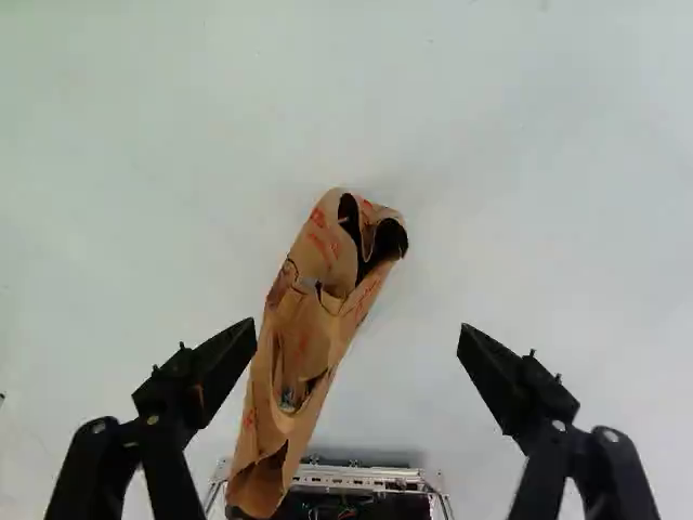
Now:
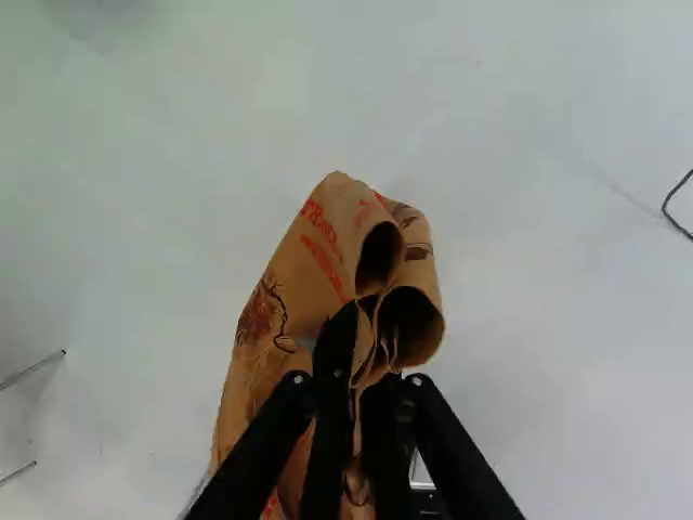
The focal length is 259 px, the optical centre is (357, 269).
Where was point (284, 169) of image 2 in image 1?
[253, 167]
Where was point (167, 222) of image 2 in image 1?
[98, 242]
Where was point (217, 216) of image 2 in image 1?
[164, 233]
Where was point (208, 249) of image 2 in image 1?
[157, 277]
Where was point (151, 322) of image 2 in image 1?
[96, 365]
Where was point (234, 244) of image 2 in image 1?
[191, 271]
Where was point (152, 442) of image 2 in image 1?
hidden
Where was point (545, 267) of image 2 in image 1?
[609, 301]
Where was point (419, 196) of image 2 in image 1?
[447, 206]
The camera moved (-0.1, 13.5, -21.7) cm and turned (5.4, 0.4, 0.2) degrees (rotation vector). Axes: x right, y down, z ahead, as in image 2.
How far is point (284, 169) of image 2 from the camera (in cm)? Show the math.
In image 1: (253, 167)
Lens distortion: small
Without the rotation = (253, 167) rotated by (-5.4, -0.4, -0.2) degrees = (254, 194)
Parallax in x = 254 − 284 = -30 px
Pixels from centre = 254 − 357 = -103 px
Depth = (focal length × move right − pixels from centre × move ahead) / parallax = (259 × (-0.1) − (-103) × (-21.7)) / (-30) = (-25.9 − 2235.1) / (-30) = -2261 / (-30) = 75.4 cm
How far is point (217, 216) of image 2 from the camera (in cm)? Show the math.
In image 1: (164, 233)
Lens distortion: small
Without the rotation = (164, 233) rotated by (-5.4, -0.4, -0.2) degrees = (163, 258)
Parallax in x = 163 − 217 = -54 px
Pixels from centre = 163 − 357 = -194 px
Depth = (focal length × move right − pixels from centre × move ahead) / parallax = (259 × (-0.1) − (-194) × (-21.7)) / (-54) = (-25.9 − 4209.8) / (-54) = -4235.7 / (-54) = 78.4 cm
